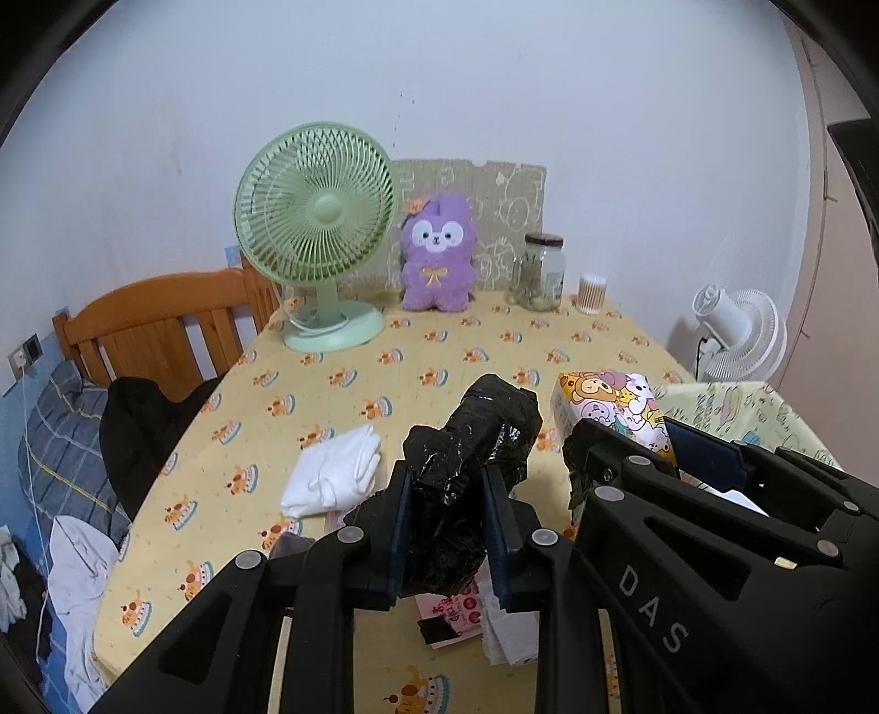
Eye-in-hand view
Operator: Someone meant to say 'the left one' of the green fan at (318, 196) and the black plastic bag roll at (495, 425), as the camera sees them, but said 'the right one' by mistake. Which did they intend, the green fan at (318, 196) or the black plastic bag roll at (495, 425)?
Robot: the green fan
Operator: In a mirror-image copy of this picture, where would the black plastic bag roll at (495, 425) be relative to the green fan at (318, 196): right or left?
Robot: left
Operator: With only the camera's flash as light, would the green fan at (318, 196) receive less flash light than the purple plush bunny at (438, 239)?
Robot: no
